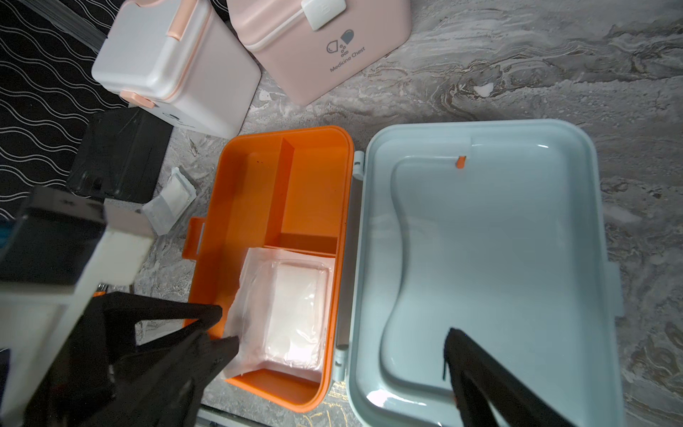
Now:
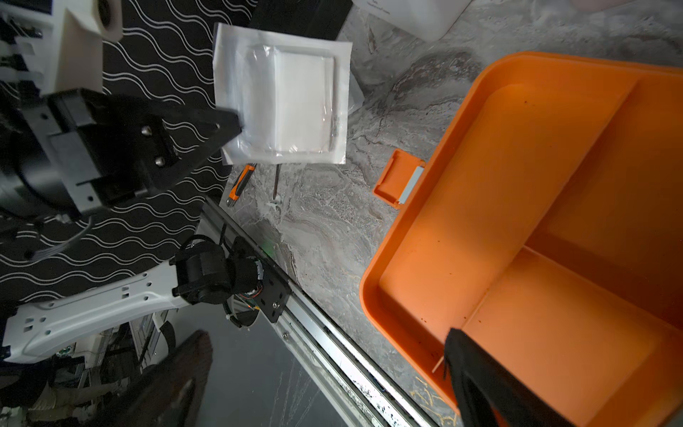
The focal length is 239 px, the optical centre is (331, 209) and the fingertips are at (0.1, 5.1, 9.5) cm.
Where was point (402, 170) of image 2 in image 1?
[196, 232]
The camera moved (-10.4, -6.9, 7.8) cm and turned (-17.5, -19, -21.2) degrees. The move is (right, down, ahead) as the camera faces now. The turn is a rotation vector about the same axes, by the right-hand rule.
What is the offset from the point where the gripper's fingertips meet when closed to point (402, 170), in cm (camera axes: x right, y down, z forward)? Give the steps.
Same point in image 1: (196, 232)
Lens distortion: small
Corrected for the turn = (196, 232) rotated by (17.5, 19, 21.2) degrees = (296, 128)
Shift in x = 296 - 402 = -106 px
Pixels from centre = 296 - 331 = -35 px
Depth = (focal length * move right - pixels from centre * move ahead) / shift = (239 * (-10.4) - (-35) * 7.8) / (-106) = (-2485.6 - (-273)) / (-106) = -2212.6 / (-106) = 20.9 cm
Right of the camera: about 6.2 cm
Down from the camera: about -3.1 cm
From the fingertips = (right, down, depth) - fingertips = (6.2, -3.1, 20.9) - (0.1, 5.1, 9.5) = (6.1, -8.2, 11.4) cm
Between the fingers? no
